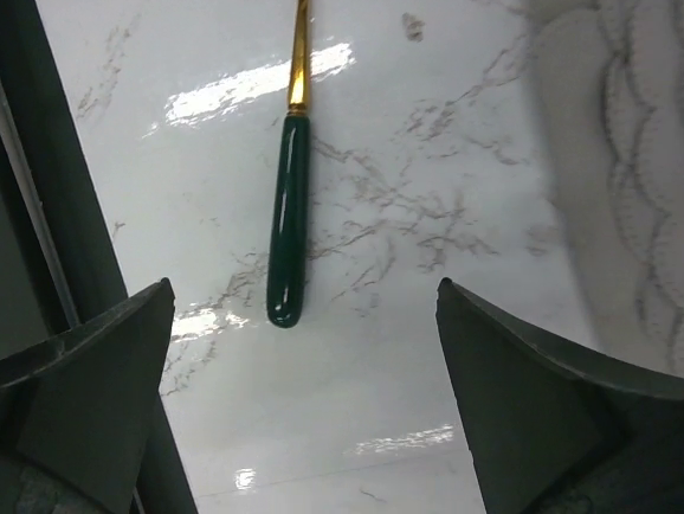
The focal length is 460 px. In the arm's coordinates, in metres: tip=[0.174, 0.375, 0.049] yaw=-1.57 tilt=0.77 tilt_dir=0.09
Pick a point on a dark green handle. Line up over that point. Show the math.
Dark green handle: at (290, 217)
Where the gripper would land: (313, 273)
Error right in the image ≈ -0.007 m
Error up in the image ≈ 0.023 m
Image right, in the arm's axes = (cos(yaw), sin(yaw)) = (cos(-1.57), sin(-1.57)) = (0.001, -1.000)
Image up, in the arm's axes = (-sin(yaw), cos(yaw)) = (1.000, 0.001)
Move = error right × image right + error up × image up = -0.007 × (0.001, -1.000) + 0.023 × (1.000, 0.001) = (0.023, 0.007) m
New position = tip + move = (0.174, 0.375) + (0.023, 0.007) = (0.197, 0.382) m
Length of the move = √(0.023² + 0.007²) = 0.024 m
Lined up before the move (within 0.02 m)? 0.024 ≥ 0.02, so no
